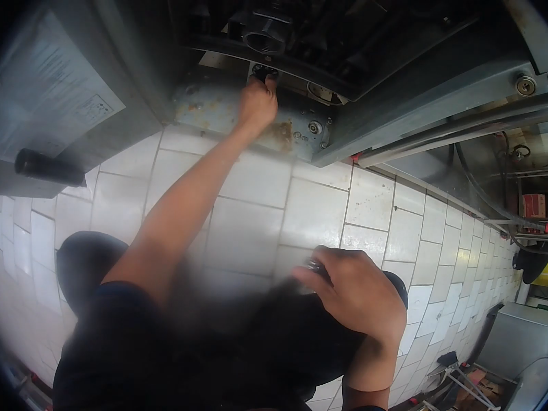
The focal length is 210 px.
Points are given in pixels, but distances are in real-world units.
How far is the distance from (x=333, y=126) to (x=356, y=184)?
10.29 inches

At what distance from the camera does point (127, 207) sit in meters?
0.518

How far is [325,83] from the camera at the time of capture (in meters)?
0.311

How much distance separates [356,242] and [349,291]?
511 millimetres

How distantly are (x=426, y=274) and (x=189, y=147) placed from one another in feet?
3.413

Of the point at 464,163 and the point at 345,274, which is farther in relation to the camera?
the point at 464,163

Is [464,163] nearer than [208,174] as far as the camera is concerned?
No

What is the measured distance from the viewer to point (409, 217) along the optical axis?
69.9 cm

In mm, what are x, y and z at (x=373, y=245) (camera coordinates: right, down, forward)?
(343, 139, 664)

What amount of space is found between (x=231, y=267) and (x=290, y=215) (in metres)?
0.225

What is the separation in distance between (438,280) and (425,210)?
0.369m

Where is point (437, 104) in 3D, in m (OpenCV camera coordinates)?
(0.162, -0.104, 0.146)

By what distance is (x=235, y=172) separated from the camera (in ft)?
1.923

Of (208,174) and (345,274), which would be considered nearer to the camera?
(345,274)

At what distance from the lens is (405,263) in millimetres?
691

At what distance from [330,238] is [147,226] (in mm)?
532

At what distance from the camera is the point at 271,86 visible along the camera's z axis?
0.344m

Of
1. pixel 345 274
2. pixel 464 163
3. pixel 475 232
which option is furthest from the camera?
pixel 475 232

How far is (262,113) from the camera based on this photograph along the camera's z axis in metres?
0.342

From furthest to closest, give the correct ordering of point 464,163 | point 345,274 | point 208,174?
point 464,163 → point 208,174 → point 345,274

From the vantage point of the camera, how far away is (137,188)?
20.59 inches

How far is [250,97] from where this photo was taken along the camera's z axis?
33.8cm

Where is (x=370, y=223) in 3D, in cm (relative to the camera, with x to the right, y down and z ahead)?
(32.8, 6.0, 66.7)
